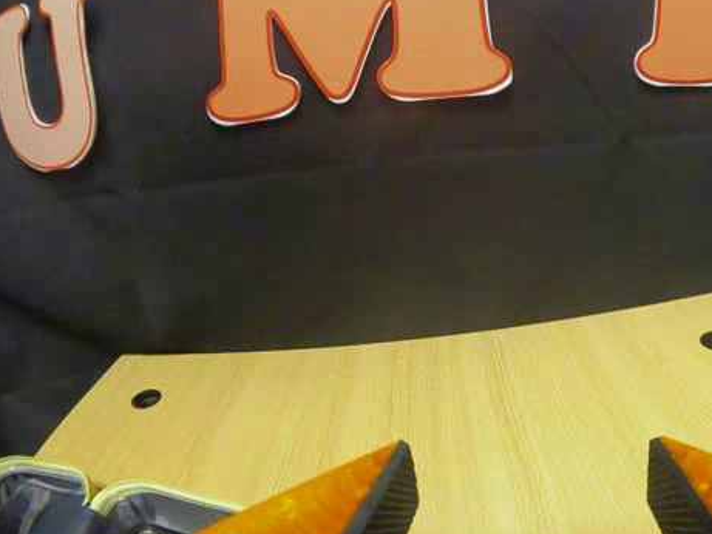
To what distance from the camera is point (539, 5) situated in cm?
45.3

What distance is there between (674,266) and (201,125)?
0.695 meters

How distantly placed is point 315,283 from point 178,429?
0.312 metres

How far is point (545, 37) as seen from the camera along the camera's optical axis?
473 millimetres

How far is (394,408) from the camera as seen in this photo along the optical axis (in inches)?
23.83

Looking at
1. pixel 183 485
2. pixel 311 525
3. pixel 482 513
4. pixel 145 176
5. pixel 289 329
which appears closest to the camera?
pixel 311 525

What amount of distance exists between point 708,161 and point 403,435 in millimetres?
570

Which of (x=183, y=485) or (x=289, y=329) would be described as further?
(x=289, y=329)

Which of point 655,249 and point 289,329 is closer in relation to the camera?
point 655,249

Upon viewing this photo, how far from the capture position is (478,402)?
57.9cm

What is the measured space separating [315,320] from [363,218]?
7.88 inches

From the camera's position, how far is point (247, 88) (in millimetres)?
541

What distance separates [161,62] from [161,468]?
0.551 meters

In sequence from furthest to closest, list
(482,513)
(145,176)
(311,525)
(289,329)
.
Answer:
1. (289,329)
2. (145,176)
3. (482,513)
4. (311,525)

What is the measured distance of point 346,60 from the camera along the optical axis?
0.514 m

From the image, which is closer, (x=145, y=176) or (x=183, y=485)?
(x=183, y=485)

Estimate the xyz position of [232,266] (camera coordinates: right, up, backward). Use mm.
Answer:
(-176, -1, -685)

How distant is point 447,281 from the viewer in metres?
0.671

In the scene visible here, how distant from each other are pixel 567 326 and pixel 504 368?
0.139 metres

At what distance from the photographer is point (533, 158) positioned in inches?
21.98

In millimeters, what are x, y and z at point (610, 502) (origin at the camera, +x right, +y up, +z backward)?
(216, -261, -375)

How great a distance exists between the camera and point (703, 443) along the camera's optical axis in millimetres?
397

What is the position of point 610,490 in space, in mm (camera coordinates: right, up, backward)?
(223, -253, -389)
